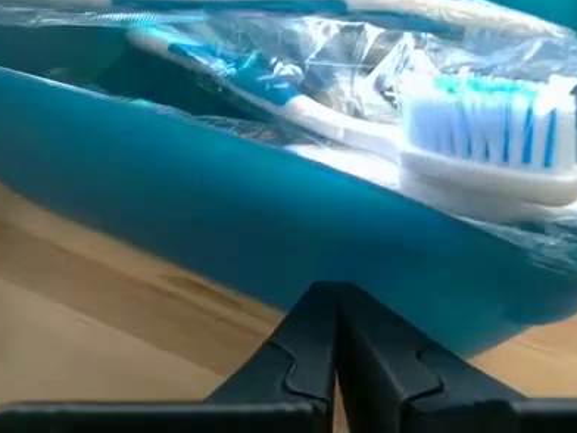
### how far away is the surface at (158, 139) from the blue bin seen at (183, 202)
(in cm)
approx 2.1 cm

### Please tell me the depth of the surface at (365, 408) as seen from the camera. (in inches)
It's about 3.1 in away.

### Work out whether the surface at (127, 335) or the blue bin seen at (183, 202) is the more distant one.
The surface at (127, 335), I'd say.

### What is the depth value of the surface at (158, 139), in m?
Estimated at 0.100 m.

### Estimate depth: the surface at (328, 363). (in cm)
Approximately 6.8 cm.

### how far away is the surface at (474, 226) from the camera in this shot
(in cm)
About 8.2 cm.

